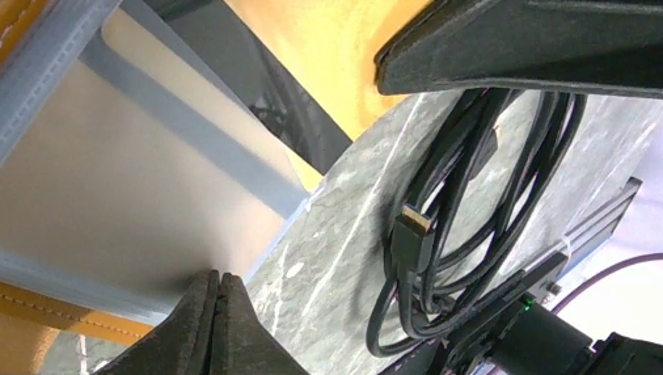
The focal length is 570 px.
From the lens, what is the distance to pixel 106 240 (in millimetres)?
112

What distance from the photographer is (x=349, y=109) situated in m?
0.152

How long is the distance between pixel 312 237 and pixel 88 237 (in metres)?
0.108

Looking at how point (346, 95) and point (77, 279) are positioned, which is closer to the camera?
point (77, 279)

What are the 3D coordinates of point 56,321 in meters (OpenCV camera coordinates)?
(-0.063, 0.031, 0.121)

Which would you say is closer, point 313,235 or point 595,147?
point 313,235

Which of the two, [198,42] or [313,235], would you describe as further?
[313,235]

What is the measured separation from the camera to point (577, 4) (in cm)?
13.4

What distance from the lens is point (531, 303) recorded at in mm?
483

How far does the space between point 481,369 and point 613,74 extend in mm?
441

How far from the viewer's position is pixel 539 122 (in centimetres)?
31.9

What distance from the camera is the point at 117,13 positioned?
0.092 meters

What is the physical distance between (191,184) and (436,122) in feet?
0.440

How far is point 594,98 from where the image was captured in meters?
0.383

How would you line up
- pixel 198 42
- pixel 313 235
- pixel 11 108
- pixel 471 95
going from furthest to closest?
pixel 471 95, pixel 313 235, pixel 198 42, pixel 11 108

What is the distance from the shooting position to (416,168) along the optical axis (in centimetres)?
24.1

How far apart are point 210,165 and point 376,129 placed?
0.293 feet

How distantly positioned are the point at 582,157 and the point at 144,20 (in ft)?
1.321

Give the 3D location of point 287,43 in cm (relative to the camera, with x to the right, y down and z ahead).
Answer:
(-1.0, -3.1, 12.4)

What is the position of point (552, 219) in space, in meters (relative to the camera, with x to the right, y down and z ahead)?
(0.171, 0.026, 0.477)

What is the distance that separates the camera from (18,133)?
8.8 centimetres

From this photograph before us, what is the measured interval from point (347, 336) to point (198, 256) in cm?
16.2

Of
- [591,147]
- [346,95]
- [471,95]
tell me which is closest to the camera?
[346,95]
